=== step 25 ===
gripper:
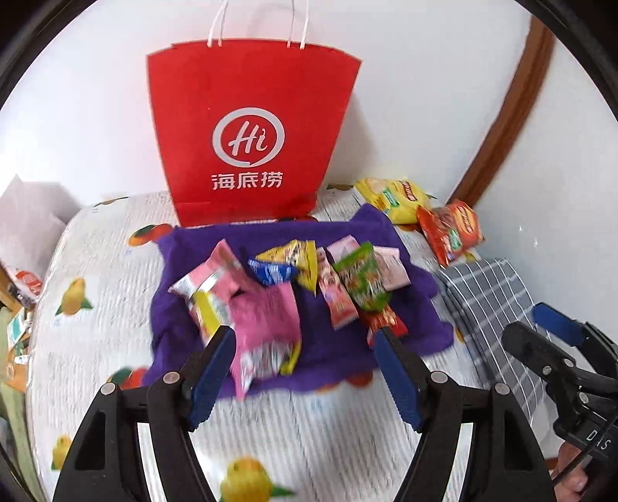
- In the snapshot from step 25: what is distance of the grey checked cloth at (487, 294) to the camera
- Estimated at 34.0 cm.
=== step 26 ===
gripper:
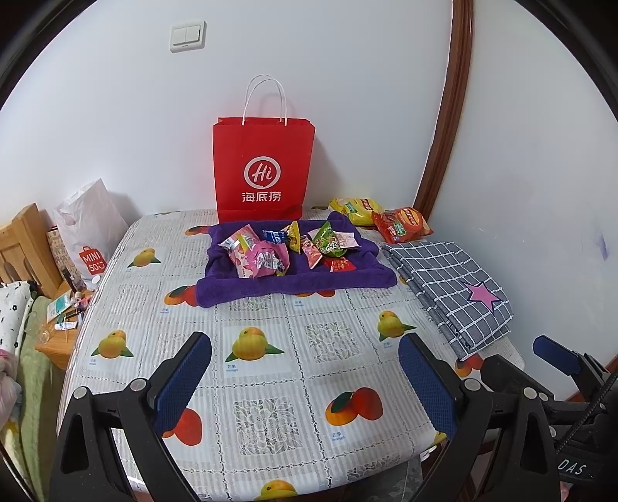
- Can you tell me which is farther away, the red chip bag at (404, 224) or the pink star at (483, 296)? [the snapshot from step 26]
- Farther: the red chip bag
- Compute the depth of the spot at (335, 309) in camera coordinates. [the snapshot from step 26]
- I'd estimate 42.4 cm.
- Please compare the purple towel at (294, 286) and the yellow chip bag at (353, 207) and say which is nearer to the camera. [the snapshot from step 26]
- The purple towel, I think.
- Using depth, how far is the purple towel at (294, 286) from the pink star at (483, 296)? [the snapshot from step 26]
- I'd say 44.5 cm.
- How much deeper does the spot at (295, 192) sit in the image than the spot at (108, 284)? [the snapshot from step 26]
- Estimated 19.2 cm.
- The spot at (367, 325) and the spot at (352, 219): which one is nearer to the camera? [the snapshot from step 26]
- That would be the spot at (367, 325).
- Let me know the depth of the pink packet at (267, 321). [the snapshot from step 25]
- Depth: 20.2 cm.
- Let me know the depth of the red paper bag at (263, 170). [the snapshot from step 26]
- About 50.8 cm from the camera.
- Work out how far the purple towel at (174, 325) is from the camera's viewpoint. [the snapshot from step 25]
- Approximately 21.5 cm.
